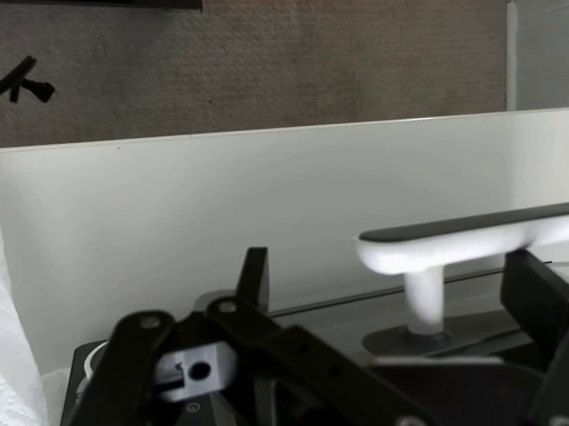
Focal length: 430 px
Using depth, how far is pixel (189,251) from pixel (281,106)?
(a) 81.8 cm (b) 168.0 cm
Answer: (a) 81.8 cm
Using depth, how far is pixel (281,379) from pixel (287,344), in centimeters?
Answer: 0.8 cm
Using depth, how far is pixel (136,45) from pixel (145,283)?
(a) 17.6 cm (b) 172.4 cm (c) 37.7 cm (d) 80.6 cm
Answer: (d) 80.6 cm
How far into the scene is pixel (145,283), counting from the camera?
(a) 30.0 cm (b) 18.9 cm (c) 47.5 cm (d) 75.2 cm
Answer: (a) 30.0 cm
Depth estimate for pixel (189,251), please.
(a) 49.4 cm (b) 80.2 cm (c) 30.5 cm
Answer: (c) 30.5 cm
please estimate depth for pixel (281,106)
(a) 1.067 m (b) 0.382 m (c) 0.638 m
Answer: (a) 1.067 m
